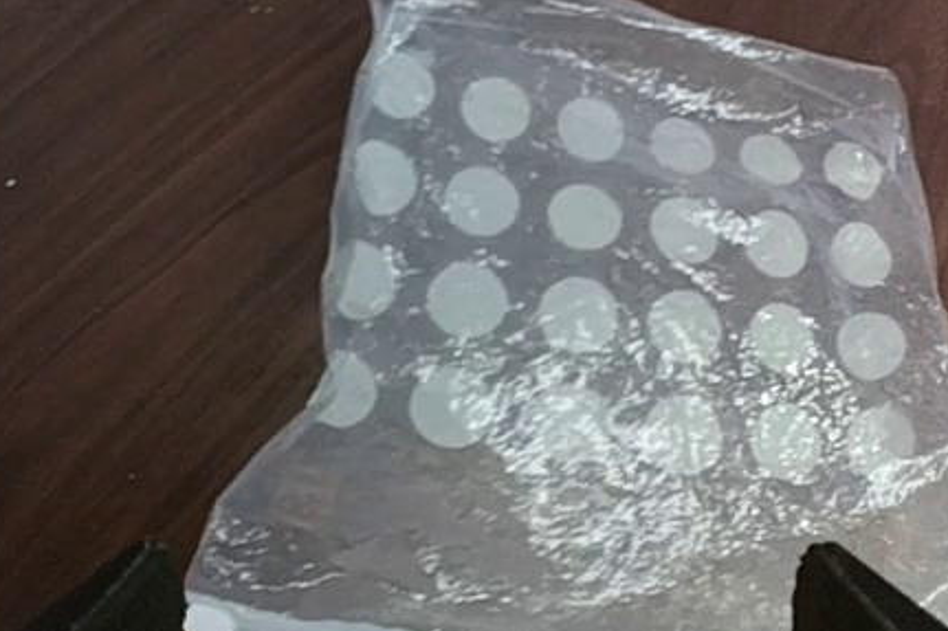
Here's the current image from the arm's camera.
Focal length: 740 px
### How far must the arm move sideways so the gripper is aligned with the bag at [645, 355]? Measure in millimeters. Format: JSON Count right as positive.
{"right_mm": 58}

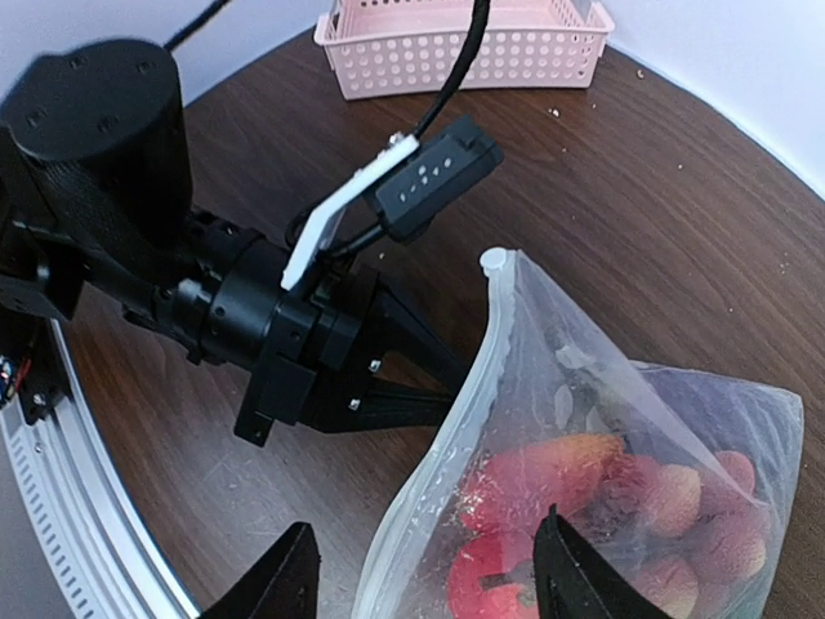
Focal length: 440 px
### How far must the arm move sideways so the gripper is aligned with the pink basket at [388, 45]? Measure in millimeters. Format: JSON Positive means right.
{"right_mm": -31}

